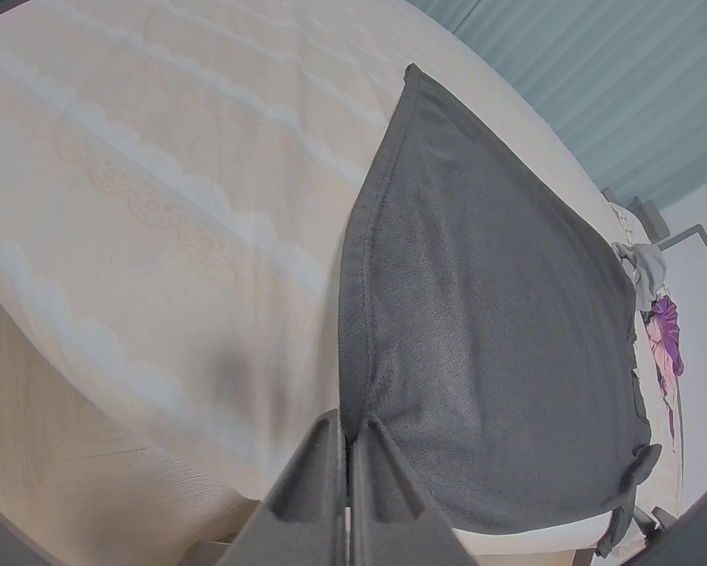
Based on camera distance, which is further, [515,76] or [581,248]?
[515,76]

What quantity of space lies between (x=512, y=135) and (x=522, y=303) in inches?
15.47

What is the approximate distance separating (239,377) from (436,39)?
0.883 m

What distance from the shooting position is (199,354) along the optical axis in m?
0.091

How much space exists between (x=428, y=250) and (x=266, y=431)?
131 millimetres

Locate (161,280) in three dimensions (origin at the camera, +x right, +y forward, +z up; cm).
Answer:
(-7.5, 9.2, 0.1)

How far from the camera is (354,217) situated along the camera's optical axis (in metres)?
0.149

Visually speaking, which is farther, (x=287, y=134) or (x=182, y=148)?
(x=287, y=134)

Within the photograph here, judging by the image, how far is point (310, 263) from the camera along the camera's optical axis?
4.97 inches

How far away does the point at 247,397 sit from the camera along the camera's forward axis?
0.310 ft

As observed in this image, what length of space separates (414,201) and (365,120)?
0.081 meters

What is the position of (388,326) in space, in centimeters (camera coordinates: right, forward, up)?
(1.7, 13.2, -2.1)

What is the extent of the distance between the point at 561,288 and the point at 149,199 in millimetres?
348

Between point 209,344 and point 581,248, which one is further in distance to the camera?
point 581,248

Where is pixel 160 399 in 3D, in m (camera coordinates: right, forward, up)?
(-0.071, 0.083, -0.044)

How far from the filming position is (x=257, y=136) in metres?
0.137

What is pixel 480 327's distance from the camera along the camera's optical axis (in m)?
0.165

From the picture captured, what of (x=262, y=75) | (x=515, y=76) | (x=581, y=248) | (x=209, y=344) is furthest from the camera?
(x=515, y=76)

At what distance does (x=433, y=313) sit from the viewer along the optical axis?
0.148 metres

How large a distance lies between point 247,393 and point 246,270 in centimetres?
5.0

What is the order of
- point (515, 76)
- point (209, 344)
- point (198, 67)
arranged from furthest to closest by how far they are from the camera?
point (515, 76)
point (198, 67)
point (209, 344)

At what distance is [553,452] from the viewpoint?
0.524 ft

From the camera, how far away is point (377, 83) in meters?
0.234
